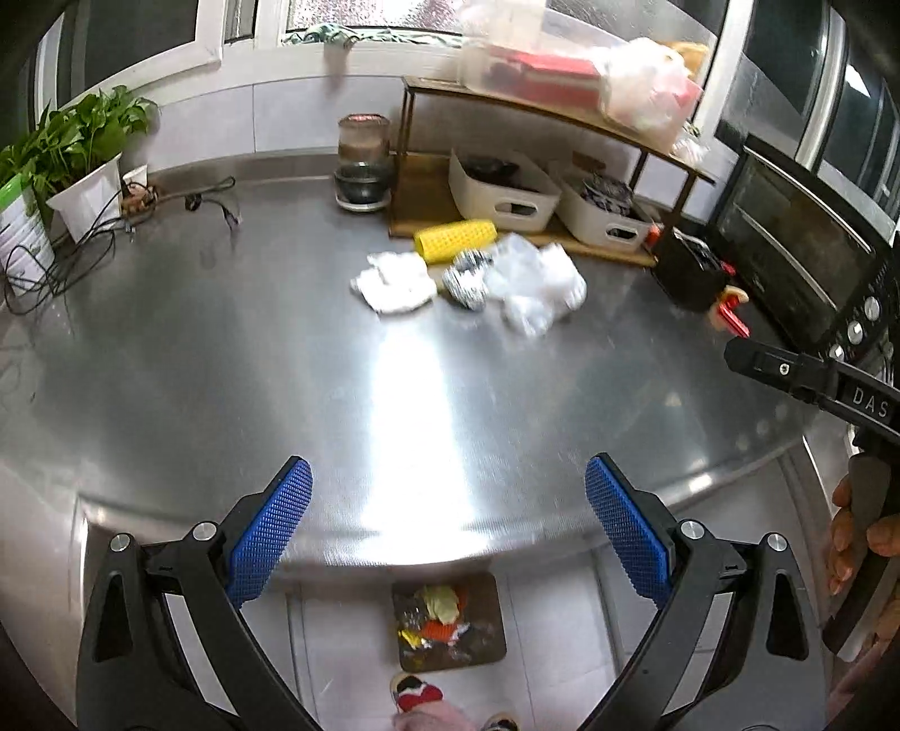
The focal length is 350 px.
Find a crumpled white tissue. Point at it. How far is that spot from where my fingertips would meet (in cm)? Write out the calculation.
Where the fingertips would meet: at (449, 452), depth ≈ 13.1 cm
Crumpled white tissue: at (393, 284), depth ≈ 32.4 cm
Forward = object depth − fingertip depth = 32.4 − 13.1 = 19.3 cm
Right of the fingertips ≈ -5.4 cm
Down from the fingertips ≈ -11.0 cm
Total distance = √(forward² + right² + down²) = √(19.3² + (-5.4)² + (-11.0)²) = 22.9 cm
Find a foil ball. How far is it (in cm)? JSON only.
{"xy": [466, 278], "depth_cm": 32.8}
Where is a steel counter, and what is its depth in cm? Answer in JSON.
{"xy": [280, 366], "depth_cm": 26.1}
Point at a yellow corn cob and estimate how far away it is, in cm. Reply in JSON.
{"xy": [455, 239], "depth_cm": 37.2}
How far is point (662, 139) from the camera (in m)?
0.344
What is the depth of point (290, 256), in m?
0.355
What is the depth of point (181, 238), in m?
0.357
